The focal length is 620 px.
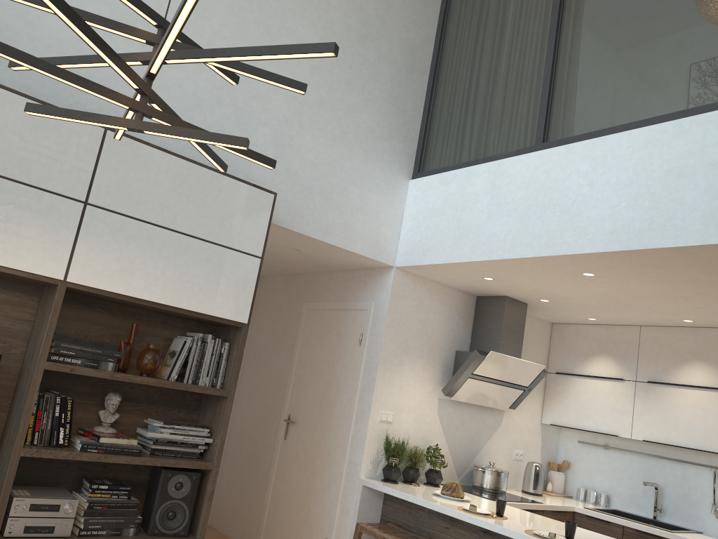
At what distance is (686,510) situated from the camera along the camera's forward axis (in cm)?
494

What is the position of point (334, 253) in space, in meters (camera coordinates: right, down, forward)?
(-0.18, -0.12, 4.61)

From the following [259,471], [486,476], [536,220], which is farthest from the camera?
[259,471]

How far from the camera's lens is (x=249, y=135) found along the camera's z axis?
3981 millimetres

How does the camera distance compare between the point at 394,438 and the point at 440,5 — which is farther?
the point at 440,5

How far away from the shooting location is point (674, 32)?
3.46 meters

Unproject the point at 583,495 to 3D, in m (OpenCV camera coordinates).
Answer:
(1.98, 2.00, 5.50)

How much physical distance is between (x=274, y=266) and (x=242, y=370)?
1198 mm

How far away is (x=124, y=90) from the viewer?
11.5ft

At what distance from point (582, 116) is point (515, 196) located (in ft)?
2.02

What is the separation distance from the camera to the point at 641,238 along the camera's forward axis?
10.7 feet

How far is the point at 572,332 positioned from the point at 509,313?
3.48 feet

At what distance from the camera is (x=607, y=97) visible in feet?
12.1

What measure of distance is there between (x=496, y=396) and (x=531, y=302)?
0.84m

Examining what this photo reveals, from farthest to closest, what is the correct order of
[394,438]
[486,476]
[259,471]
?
[259,471] → [486,476] → [394,438]

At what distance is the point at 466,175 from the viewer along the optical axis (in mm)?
4374

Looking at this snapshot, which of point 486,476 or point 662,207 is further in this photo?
point 486,476

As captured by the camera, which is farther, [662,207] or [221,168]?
[662,207]

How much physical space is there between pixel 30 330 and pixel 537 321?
427cm

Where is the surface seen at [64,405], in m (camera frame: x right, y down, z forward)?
(-1.42, 0.66, 3.00)

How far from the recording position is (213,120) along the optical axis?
3830 mm

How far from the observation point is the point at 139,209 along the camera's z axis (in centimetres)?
317

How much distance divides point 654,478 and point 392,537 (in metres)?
2.63
